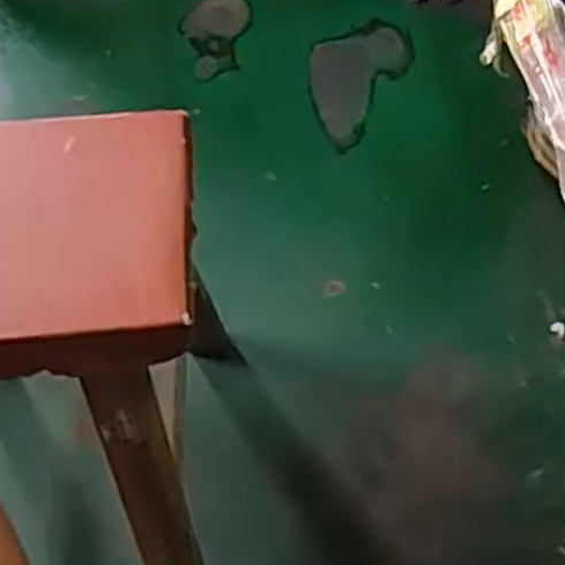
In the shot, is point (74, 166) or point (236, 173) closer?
point (74, 166)

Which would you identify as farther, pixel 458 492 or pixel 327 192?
pixel 327 192

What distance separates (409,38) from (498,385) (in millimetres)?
774

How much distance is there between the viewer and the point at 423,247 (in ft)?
4.456

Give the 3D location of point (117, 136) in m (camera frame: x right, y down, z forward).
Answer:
(-0.141, -0.127, 0.797)

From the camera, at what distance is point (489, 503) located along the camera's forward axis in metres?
1.118

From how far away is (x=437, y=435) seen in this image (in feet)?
3.801

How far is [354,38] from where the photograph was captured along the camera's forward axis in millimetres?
1663

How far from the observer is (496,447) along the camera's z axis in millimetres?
1126

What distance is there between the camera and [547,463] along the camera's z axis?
110.1 centimetres

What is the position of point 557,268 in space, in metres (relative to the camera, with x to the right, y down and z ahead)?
(0.402, -0.019, 1.276)

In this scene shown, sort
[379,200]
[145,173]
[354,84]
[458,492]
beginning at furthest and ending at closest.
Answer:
[354,84], [379,200], [458,492], [145,173]

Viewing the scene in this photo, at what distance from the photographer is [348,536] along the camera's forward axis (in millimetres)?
1184

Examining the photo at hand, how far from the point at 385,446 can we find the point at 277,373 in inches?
7.72

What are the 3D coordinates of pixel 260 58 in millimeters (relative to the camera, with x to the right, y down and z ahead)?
(-39, -409, 1628)

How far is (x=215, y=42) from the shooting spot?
5.676 ft

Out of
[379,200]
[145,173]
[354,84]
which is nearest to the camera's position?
[145,173]

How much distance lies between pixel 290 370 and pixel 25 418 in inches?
13.69

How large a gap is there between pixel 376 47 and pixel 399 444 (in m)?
0.801

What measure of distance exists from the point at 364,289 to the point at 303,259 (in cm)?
11.3

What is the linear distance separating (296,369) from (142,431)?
54.7cm

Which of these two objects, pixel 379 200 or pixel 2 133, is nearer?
pixel 2 133

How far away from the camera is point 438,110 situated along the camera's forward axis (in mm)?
1534
